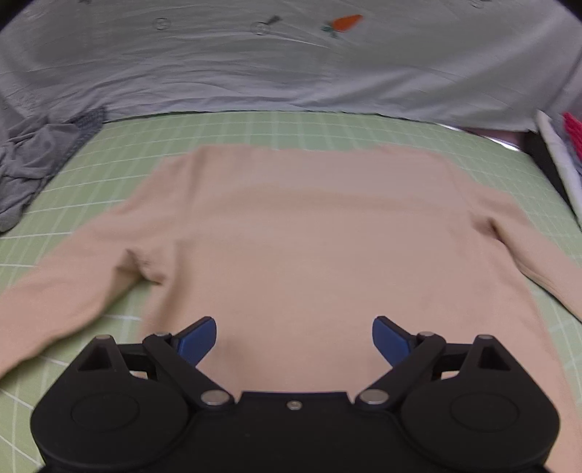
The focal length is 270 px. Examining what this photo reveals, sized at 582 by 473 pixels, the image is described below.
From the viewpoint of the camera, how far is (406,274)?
21.0 cm

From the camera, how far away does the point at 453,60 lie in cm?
36.7

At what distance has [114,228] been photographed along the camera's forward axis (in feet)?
0.745

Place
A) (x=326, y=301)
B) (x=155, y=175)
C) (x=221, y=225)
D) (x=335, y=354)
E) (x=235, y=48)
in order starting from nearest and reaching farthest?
(x=335, y=354) → (x=326, y=301) → (x=221, y=225) → (x=155, y=175) → (x=235, y=48)

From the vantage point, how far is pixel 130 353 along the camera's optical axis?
73mm

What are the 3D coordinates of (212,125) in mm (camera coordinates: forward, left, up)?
(378, 134, 199)

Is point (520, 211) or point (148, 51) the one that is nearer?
point (520, 211)

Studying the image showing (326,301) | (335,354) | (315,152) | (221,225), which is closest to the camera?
(335,354)

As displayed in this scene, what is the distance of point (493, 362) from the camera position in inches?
2.62

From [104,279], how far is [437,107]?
0.619 metres

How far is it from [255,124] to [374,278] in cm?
30.6

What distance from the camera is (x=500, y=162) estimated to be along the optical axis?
41.5 cm

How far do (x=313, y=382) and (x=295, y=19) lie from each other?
19.79 inches

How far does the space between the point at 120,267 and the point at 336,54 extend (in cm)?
46.6

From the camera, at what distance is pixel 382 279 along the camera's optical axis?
20.6cm

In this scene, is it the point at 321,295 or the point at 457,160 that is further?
the point at 457,160

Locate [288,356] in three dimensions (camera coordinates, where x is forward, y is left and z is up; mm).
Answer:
(167, 6, -67)

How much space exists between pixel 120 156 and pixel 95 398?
387 millimetres

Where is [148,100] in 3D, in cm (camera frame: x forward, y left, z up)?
(40.8, 28.8, 29.3)

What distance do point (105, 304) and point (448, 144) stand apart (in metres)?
0.553

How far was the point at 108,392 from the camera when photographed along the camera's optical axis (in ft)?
0.155

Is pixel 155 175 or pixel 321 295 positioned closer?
pixel 321 295

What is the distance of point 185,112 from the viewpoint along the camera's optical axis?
41.8cm
